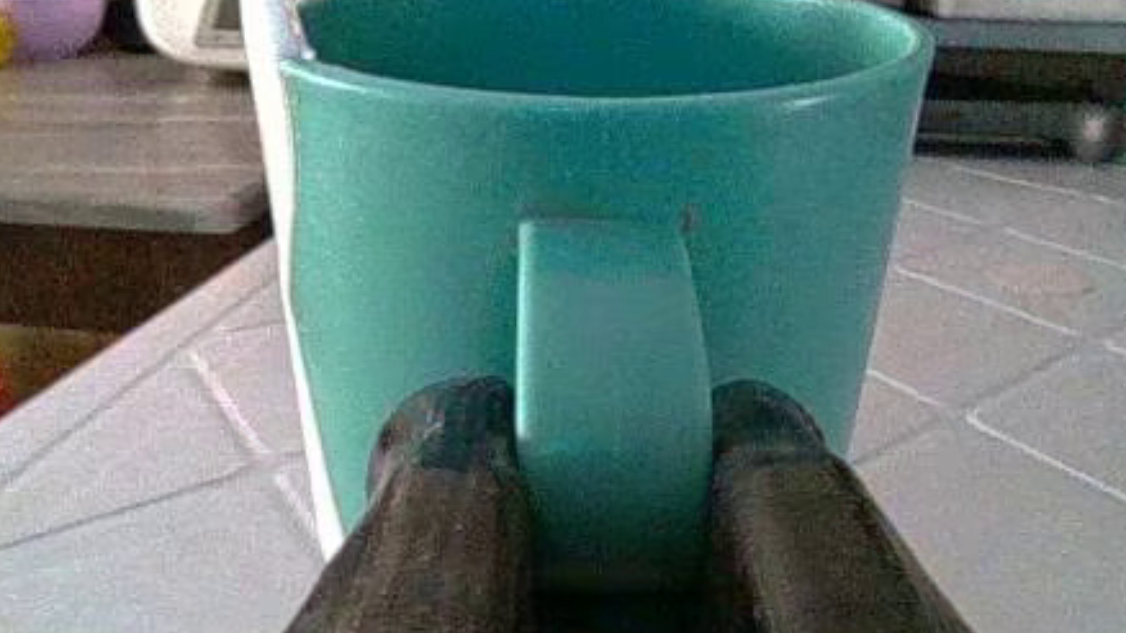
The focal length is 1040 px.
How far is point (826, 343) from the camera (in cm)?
12.4
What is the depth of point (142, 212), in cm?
60.0
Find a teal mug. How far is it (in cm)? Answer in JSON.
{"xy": [597, 189], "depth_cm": 9.6}
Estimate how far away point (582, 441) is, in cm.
7.8
